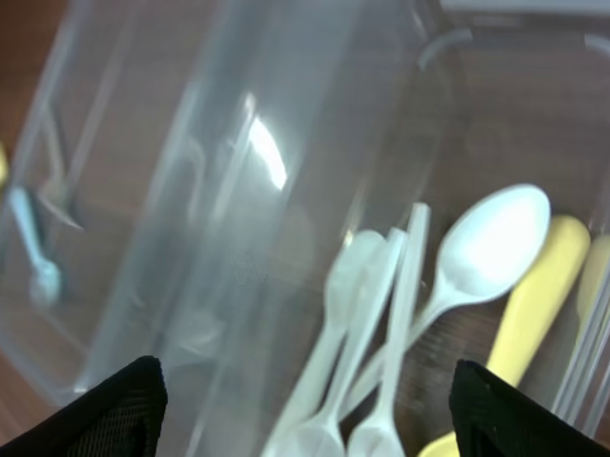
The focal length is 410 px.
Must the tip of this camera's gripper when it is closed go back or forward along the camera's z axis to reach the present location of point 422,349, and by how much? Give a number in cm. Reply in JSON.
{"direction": "forward", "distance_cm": 11.3}

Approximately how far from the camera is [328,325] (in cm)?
23.2

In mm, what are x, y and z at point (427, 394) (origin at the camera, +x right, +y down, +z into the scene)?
(61, 82, 204)

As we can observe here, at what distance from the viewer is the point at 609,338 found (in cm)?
17.3

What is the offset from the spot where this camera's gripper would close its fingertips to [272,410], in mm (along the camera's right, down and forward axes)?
(-19, 73, 149)

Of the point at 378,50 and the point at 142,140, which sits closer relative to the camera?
the point at 378,50

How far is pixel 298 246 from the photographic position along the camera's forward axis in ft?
0.84

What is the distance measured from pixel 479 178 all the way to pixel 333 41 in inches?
5.26

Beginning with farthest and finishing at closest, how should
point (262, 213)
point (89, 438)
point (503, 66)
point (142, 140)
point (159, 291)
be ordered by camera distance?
point (142, 140) → point (159, 291) → point (262, 213) → point (503, 66) → point (89, 438)

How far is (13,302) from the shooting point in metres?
0.40

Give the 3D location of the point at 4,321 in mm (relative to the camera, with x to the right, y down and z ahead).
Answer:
(-295, 92, 403)

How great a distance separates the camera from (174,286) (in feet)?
0.98

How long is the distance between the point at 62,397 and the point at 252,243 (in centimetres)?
22.1

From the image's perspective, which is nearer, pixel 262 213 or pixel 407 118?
pixel 407 118

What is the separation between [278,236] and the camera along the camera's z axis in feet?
0.86

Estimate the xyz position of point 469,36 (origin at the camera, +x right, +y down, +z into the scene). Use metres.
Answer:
(0.091, -0.106, 0.225)

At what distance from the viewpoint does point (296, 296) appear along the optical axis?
25.0cm

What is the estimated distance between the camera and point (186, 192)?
1.021 ft

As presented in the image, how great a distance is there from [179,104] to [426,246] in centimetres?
23.0

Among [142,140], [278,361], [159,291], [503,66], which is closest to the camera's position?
[503,66]

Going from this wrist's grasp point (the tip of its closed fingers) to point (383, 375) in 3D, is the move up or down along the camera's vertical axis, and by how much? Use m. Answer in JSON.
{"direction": "down", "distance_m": 0.041}

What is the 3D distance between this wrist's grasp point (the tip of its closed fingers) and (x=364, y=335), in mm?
133

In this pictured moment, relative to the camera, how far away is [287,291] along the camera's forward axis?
25.3cm

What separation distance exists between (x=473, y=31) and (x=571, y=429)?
0.22 meters

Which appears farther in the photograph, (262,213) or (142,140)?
(142,140)

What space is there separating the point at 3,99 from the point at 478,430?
0.60m

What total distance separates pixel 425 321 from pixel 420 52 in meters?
0.15
